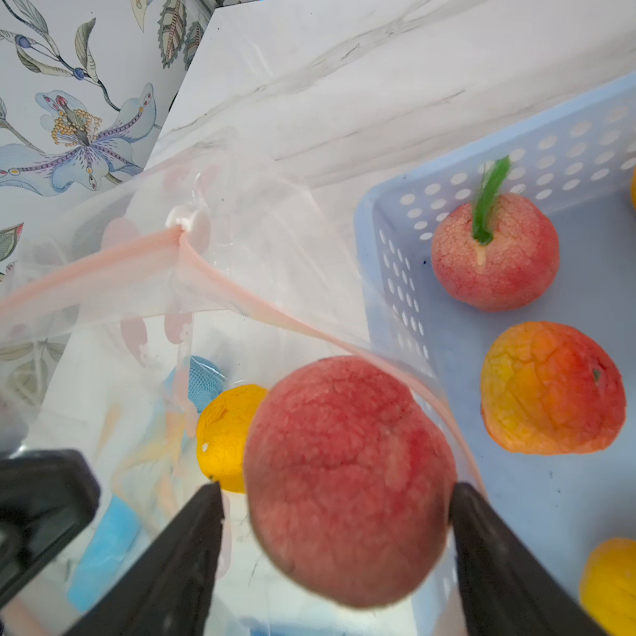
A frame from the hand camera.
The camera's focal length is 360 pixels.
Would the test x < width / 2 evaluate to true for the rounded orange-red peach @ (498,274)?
no
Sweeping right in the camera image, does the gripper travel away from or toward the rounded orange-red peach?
toward
